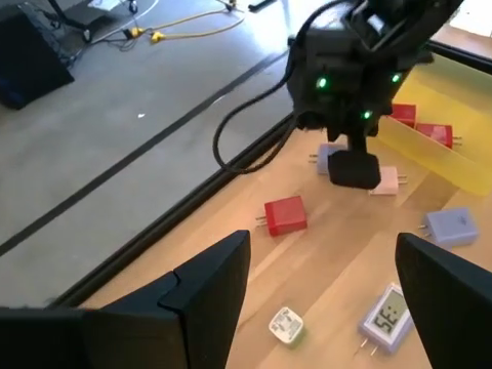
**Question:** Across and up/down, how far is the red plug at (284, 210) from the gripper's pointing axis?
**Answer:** 21 mm left, then 139 mm down

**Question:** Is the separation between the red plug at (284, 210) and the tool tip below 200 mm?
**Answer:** No

